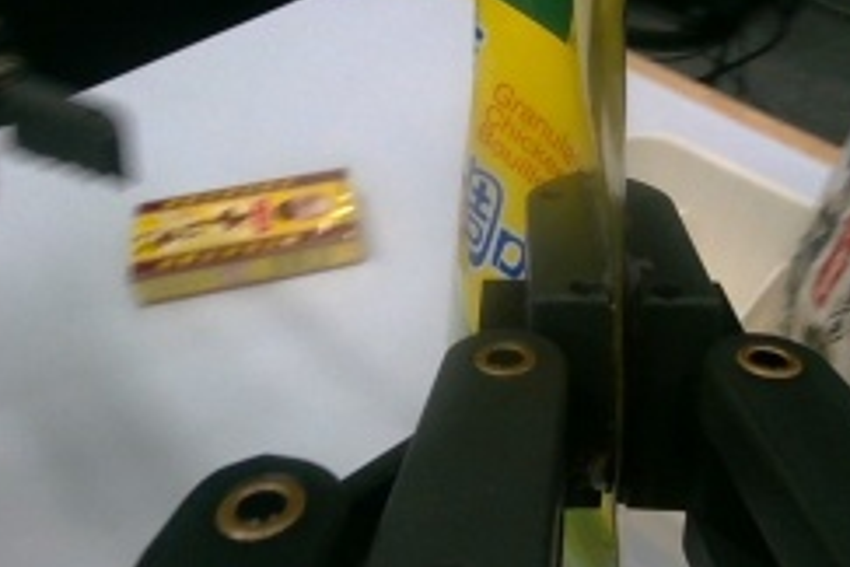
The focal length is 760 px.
Operator: Can you tell me which is farther away, the small yellow-brown box at pixel <250, 229> or the pouch at pixel <536, 15>?
Robot: the small yellow-brown box
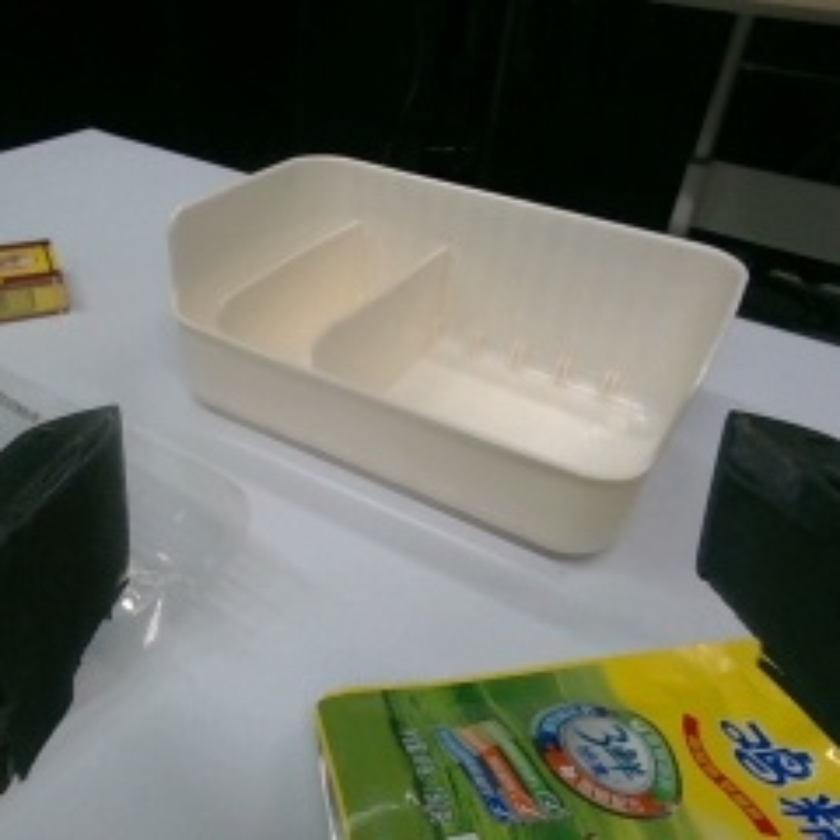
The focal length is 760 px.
Operator: Can you tell me which is farther away, the white divided box at pixel <456, 344> or the yellow-green pouch at pixel <614, 750>?
Robot: the white divided box
